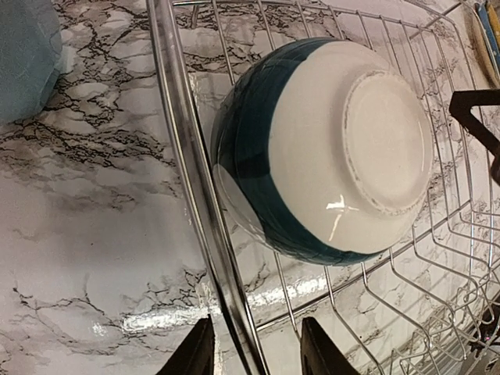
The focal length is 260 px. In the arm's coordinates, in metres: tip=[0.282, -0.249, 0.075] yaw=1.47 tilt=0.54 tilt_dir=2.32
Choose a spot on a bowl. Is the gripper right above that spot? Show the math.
Bowl: at (322, 150)
Where the gripper would land: (243, 311)
Offset right in the picture ≈ 0.016 m
Offset up in the picture ≈ 0.066 m
Picture right, in the arm's axes = (cos(yaw), sin(yaw)) = (cos(1.47), sin(1.47)) = (0.101, 0.995)
Picture up, in the arm's axes = (-sin(yaw), cos(yaw)) = (-0.995, 0.101)
Move = offset right · picture right + offset up · picture up = 0.016 · (0.101, 0.995) + 0.066 · (-0.995, 0.101) = (-0.064, 0.023) m
Goal = tip + move = (0.282, -0.249) + (-0.064, 0.023) = (0.218, -0.226) m
Distance to move = √((-0.064)² + 0.023²) = 0.068 m
Lined up (within 0.02 m)? 0.068 ≥ 0.02, so no
